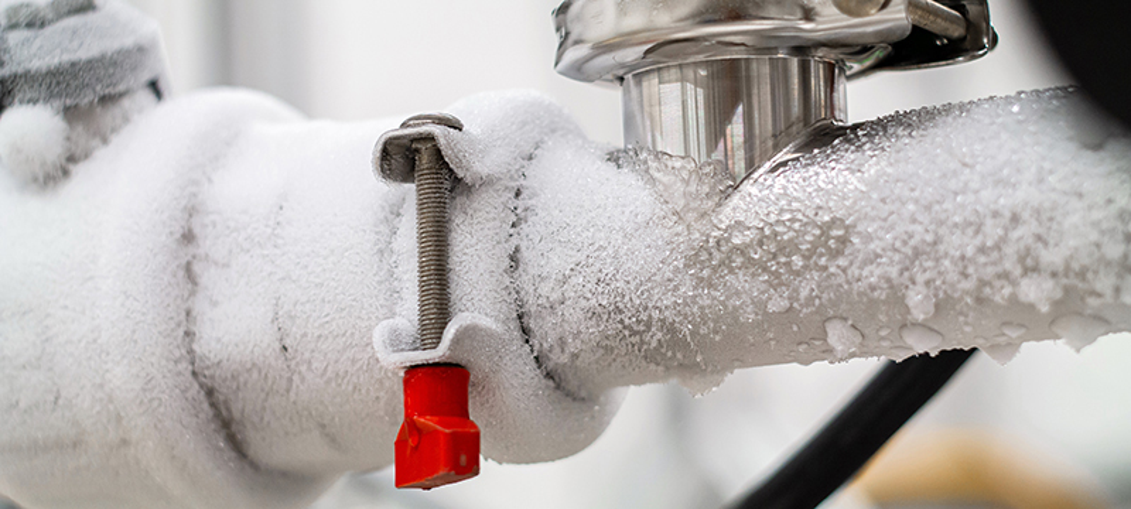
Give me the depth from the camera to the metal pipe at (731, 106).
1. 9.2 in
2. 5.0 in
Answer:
1.
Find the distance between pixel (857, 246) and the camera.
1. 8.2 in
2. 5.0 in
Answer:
1.
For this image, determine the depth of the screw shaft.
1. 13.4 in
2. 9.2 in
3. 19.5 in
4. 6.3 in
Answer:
2.
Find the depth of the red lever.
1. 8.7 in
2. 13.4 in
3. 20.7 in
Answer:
1.
